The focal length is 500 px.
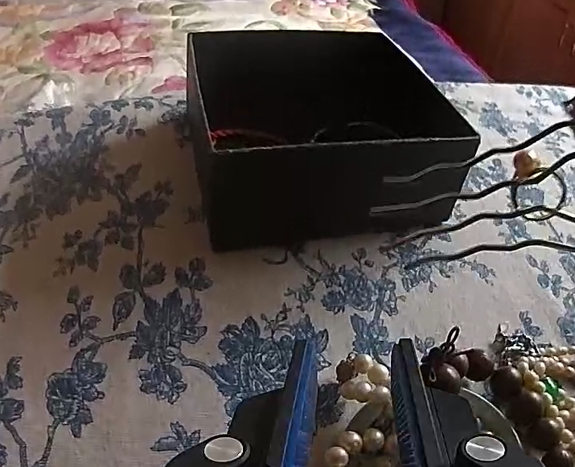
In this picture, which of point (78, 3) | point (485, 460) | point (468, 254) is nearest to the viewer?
point (485, 460)

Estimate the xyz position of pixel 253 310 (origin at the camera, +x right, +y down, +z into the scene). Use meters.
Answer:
(-0.015, 0.033, 0.208)

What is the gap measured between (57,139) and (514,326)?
0.281m

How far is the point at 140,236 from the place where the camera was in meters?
0.233

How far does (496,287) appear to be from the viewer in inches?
8.96

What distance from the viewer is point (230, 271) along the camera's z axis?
8.76 inches

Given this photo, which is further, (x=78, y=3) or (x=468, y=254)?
(x=78, y=3)

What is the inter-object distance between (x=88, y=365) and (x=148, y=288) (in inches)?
1.78

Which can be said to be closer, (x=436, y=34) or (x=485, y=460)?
(x=485, y=460)

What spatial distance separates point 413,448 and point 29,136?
295 mm

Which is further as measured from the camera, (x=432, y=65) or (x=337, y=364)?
(x=432, y=65)

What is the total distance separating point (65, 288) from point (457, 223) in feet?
0.659

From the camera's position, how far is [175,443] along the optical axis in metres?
0.163

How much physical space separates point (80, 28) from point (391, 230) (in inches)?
44.44

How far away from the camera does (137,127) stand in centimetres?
29.8

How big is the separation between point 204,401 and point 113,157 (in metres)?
0.162

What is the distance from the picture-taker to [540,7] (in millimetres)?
1365

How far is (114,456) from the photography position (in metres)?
0.156

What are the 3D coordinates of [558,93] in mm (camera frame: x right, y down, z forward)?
(256, -136, 409)

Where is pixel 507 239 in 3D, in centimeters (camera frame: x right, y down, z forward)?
(12.1, 0.4, 25.4)

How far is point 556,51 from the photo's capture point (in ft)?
4.434

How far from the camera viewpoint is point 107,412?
16.8 cm

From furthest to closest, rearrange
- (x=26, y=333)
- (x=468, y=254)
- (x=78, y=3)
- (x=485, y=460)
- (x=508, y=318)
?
(x=78, y=3)
(x=468, y=254)
(x=508, y=318)
(x=26, y=333)
(x=485, y=460)
